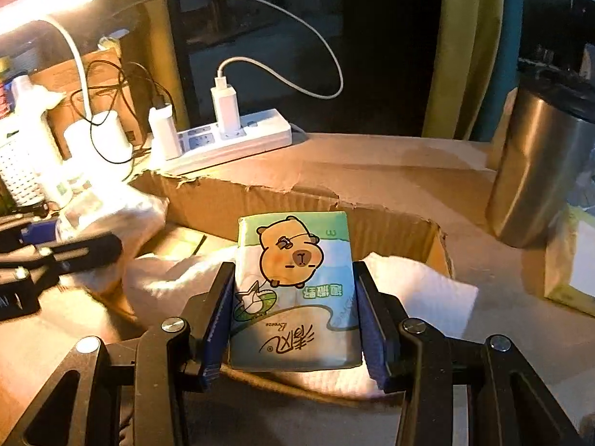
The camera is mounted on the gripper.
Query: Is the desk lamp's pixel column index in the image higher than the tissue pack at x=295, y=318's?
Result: No
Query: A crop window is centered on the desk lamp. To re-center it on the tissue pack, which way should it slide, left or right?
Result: Right
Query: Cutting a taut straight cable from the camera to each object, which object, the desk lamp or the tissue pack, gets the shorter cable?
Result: The tissue pack
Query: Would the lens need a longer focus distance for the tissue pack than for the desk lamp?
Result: No
